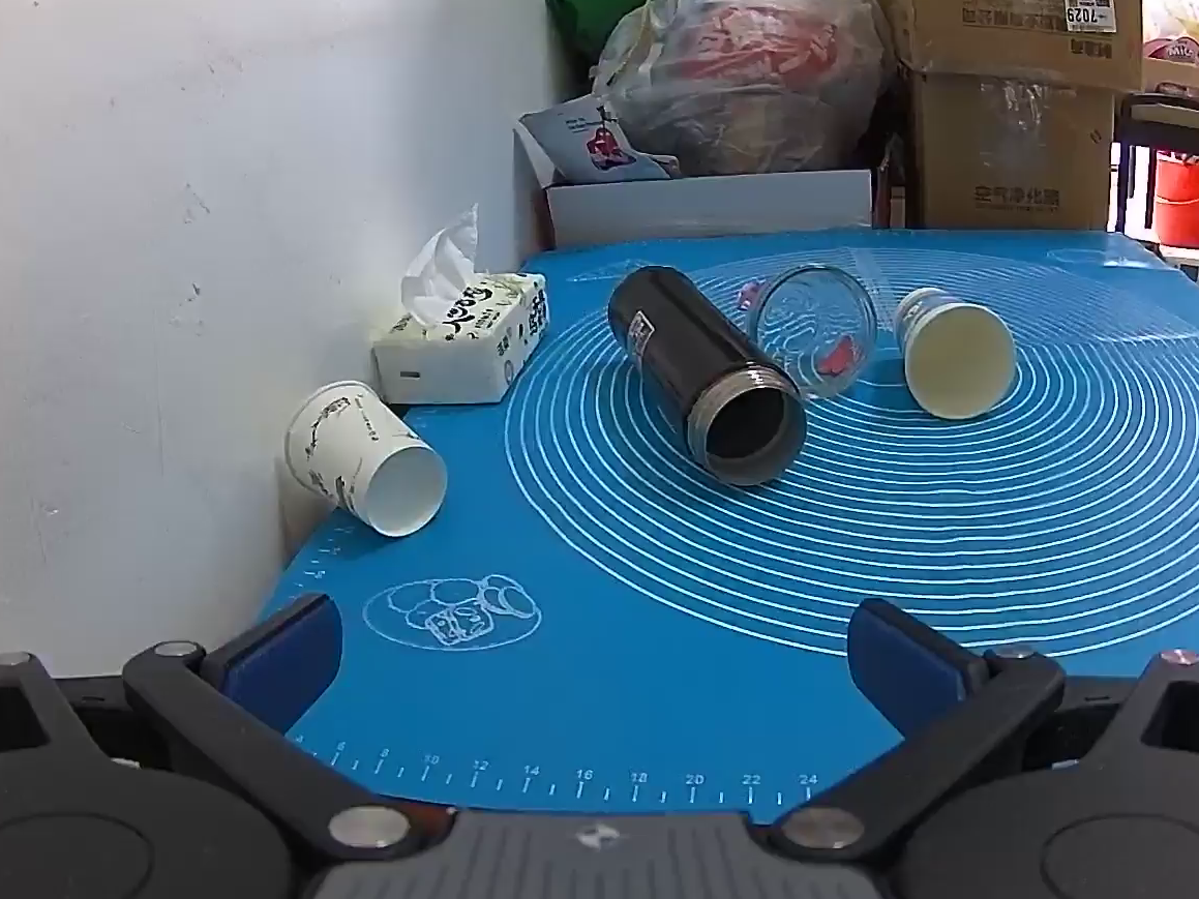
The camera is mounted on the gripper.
Would the cream paper cup @ x=952, y=352 be left of centre in a horizontally flipped copy of this image?

Yes.

After a quarter turn to the left, which edge would the white paper cup @ x=360, y=458 be closer to, the top or bottom?

Bottom.

Which of the cream paper cup @ x=952, y=352 or the black flask @ x=709, y=392 would come nearer the other if slid leftward in the camera's view?

The cream paper cup.

If a zoomed-in crop is centered on the tissue pack @ x=466, y=348 and I want it on the black flask @ x=709, y=392 instead, which way do I slide the crop, right or left?

Right.

